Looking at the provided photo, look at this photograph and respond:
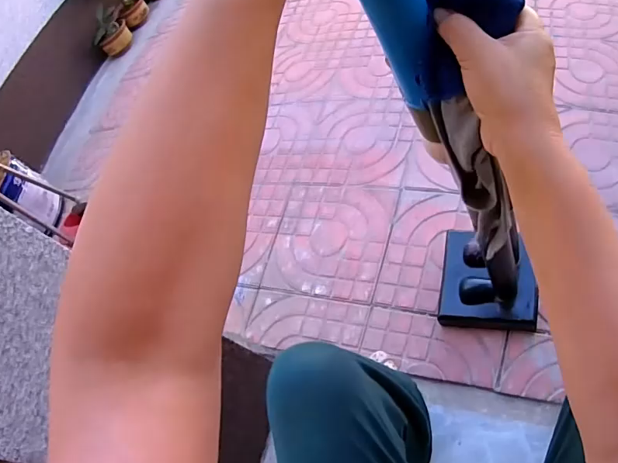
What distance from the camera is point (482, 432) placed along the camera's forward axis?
0.788m

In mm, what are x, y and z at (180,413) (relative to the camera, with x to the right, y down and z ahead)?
(-57, 78, 193)

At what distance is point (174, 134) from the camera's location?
19.4cm

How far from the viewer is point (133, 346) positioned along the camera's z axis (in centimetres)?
18.7

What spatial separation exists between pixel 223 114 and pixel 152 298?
0.276 feet

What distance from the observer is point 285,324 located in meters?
1.077

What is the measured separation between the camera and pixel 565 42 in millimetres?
1152

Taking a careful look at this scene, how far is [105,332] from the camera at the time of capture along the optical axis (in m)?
0.185

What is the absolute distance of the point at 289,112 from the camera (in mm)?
1426

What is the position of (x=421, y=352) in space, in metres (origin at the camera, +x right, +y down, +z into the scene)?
(0.224, 0.238, 0.909)

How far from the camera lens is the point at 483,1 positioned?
274 millimetres

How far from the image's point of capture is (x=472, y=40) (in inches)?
10.94

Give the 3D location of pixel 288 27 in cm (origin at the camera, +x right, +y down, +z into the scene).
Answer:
(-8.3, -76.0, 165.7)
